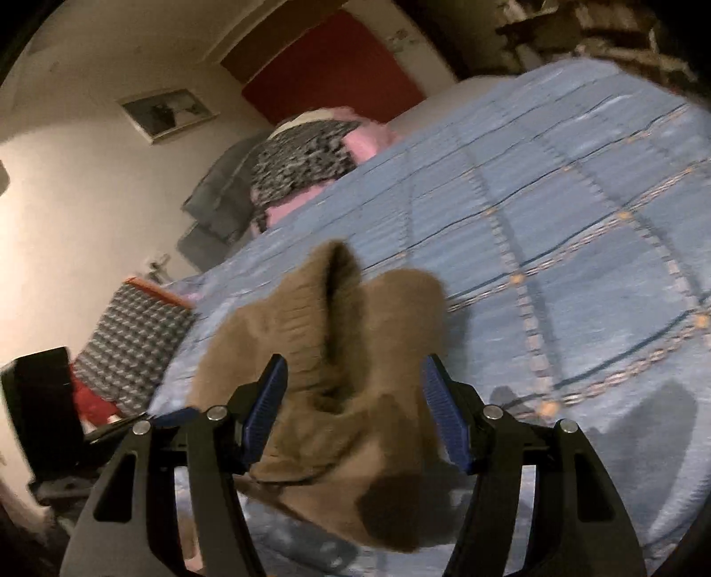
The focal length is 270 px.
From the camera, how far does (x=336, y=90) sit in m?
2.78

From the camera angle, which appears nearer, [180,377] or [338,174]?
[180,377]

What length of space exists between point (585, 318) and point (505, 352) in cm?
6.7

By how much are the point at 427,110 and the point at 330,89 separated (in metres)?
1.76

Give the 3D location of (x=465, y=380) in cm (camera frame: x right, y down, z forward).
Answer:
(8.6, 6.6, 18.7)

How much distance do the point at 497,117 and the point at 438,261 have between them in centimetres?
41.6

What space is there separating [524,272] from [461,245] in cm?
9.8

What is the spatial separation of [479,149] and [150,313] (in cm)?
107.1

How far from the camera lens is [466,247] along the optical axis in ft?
0.94

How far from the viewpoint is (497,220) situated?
278mm

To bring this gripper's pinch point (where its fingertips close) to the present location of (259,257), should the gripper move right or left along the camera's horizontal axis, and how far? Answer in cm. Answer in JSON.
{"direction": "left", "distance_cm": 28.6}

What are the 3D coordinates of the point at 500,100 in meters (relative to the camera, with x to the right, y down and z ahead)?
(0.350, -0.449, 0.451)

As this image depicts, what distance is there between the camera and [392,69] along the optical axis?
2496mm

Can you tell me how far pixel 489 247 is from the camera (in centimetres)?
26.2

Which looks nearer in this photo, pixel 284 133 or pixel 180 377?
pixel 180 377

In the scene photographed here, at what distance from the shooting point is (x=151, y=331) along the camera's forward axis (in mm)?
745

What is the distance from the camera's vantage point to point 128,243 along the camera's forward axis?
3.689 ft

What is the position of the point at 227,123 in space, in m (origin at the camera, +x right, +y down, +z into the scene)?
(-1.335, -1.829, 2.331)

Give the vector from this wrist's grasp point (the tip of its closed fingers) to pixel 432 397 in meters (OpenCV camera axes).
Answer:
(0.030, 0.004, -0.033)

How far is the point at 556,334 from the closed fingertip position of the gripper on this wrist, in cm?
14.5

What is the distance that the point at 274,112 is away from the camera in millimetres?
3040

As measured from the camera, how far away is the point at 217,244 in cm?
153.1

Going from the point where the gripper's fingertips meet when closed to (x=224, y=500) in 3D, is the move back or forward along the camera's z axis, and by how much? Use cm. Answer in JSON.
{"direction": "back", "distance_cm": 8.8}

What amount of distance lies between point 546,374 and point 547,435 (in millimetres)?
104

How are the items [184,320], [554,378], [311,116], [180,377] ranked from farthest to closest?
[311,116] > [184,320] > [180,377] > [554,378]

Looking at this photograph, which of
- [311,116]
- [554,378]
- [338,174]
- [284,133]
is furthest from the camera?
[311,116]

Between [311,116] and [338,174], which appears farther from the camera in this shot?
[311,116]
